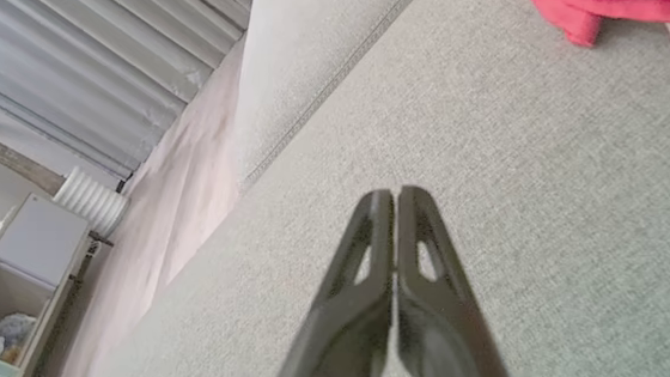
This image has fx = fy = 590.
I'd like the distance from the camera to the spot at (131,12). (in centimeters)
375.6 cm
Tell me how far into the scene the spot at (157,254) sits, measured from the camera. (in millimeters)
2403 mm
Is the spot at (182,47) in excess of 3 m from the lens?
yes
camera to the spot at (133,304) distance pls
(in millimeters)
2261 mm
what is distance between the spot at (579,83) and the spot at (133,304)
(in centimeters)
225.6 cm
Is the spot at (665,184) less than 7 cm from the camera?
no
